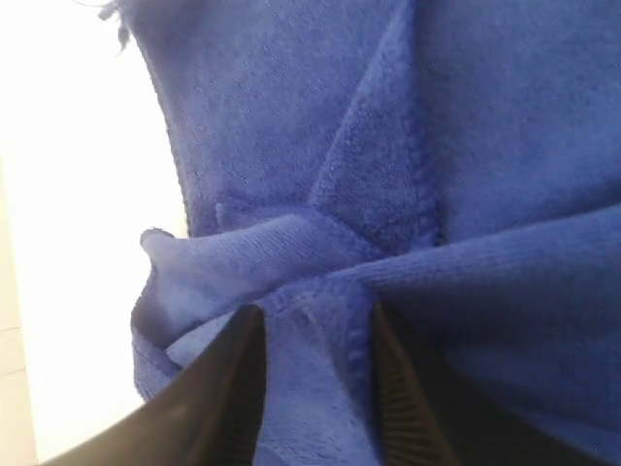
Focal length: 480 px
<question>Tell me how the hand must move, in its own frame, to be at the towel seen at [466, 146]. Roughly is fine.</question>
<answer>right 37 mm / up 45 mm / forward 16 mm</answer>
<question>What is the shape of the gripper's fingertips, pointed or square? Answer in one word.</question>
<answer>Pointed</answer>
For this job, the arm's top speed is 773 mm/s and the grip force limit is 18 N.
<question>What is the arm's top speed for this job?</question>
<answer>The arm's top speed for this job is 773 mm/s.</answer>
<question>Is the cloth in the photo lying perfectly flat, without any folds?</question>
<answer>No, the cloth is folded and rumpled.</answer>
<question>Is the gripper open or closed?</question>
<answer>The gripper is open, with a gap between its two dark fingers.</answer>
